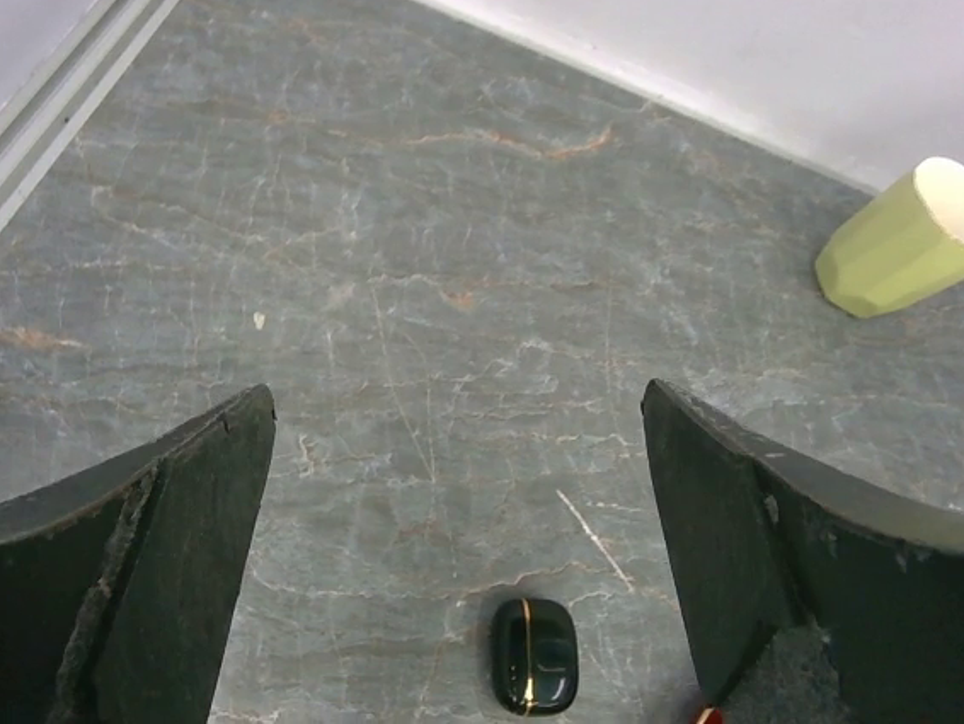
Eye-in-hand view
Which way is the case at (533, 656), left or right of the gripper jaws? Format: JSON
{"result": "right"}

